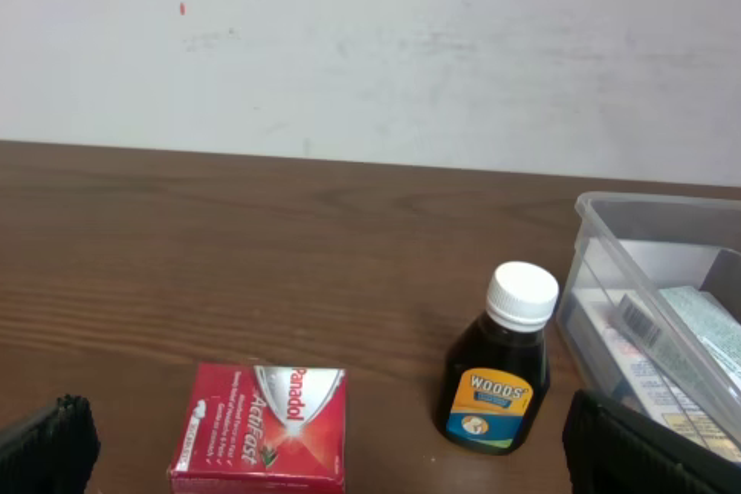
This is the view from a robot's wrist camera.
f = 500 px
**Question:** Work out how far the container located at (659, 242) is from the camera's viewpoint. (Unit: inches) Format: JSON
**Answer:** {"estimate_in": 13.6}

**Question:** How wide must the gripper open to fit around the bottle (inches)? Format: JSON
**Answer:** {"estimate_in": 1.8}

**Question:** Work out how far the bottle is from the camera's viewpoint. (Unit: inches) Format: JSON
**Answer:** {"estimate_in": 9.6}

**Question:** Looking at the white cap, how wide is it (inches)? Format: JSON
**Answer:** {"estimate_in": 1.2}

